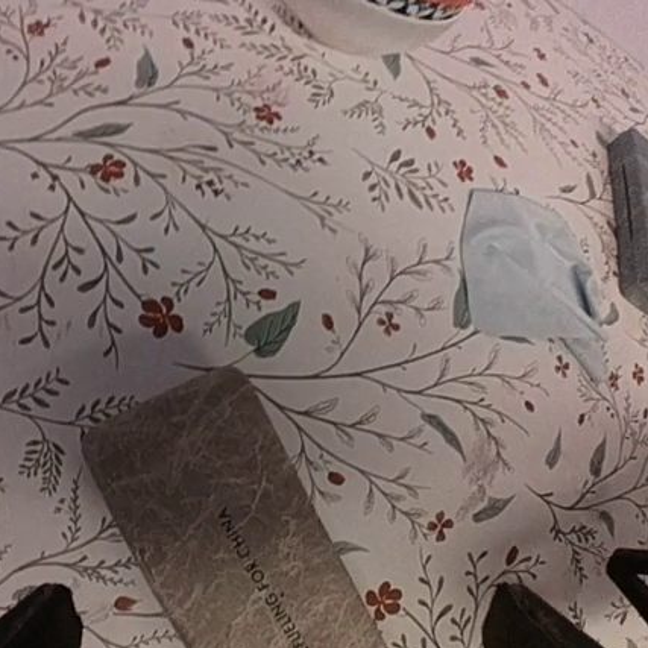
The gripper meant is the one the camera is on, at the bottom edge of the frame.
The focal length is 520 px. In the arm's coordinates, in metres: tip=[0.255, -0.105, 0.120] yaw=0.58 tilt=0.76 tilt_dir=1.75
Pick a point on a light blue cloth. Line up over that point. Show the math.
Light blue cloth: at (530, 279)
Spot straight below the gripper: (204, 562)
Gap right in the picture: about 0.192 m
Gap up in the picture: about 0.137 m
Picture right, in the arm's axes = (cos(yaw), sin(yaw)) = (cos(0.58), sin(0.58)) = (0.836, 0.548)
Picture up, in the arm's axes = (-sin(yaw), cos(yaw)) = (-0.548, 0.836)
Move = gap right * picture right + gap up * picture up = 0.192 * (0.836, 0.548) + 0.137 * (-0.548, 0.836) = (0.085, 0.220) m
Goal = tip + move = (0.255, -0.105) + (0.085, 0.220) = (0.340, 0.115) m
Length of the move = sqrt(0.085^2 + 0.220^2) = 0.236 m
Lined up already (within 0.02 m)? 0.236 >= 0.02, so no
